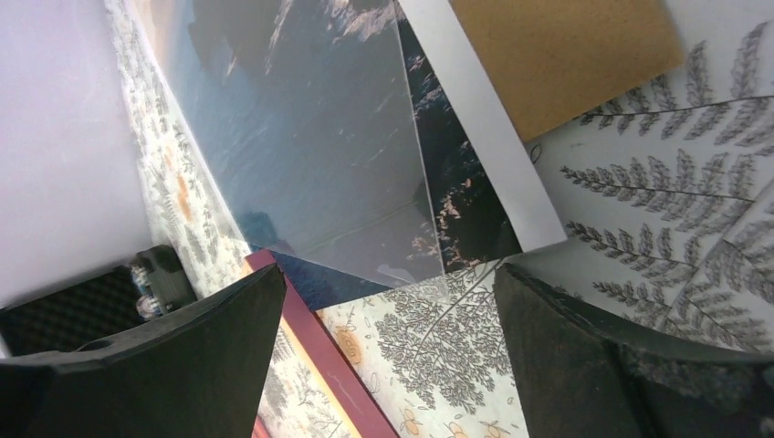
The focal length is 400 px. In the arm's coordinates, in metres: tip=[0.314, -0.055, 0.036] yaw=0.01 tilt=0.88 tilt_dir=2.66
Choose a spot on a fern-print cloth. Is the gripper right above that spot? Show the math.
Fern-print cloth: pixel (653, 166)
Where the gripper would land: (442, 242)
Gap right in the picture ≈ 0.067 m
Gap up in the picture ≈ 0.051 m
Picture right, in the arm's axes = (cos(yaw), sin(yaw)) = (cos(0.01), sin(0.01)) = (1.000, 0.010)
Picture up, in the arm's axes = (-sin(yaw), cos(yaw)) = (-0.010, 1.000)
Move = gap right × picture right + gap up × picture up = 0.067 × (1.000, 0.010) + 0.051 × (-0.010, 1.000) = (0.066, 0.052) m
Goal = tip + move = (0.314, -0.055) + (0.066, 0.052) = (0.380, -0.003) m
Distance to move = √(0.066² + 0.052²) = 0.084 m
Lined up (within 0.02 m)? 0.084 ≥ 0.02, so no
